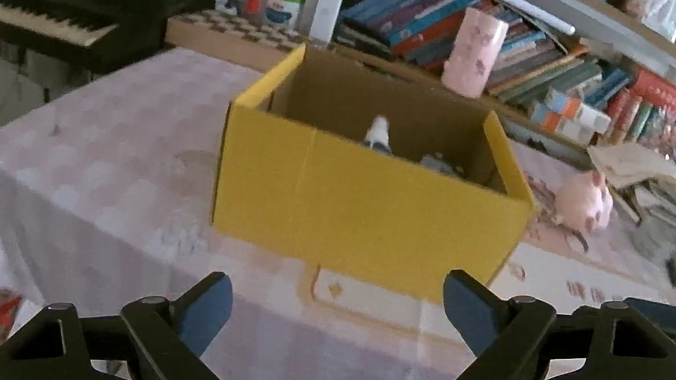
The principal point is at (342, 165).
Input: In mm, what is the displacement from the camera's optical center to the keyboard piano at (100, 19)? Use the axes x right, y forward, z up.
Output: (-442, 664, 287)
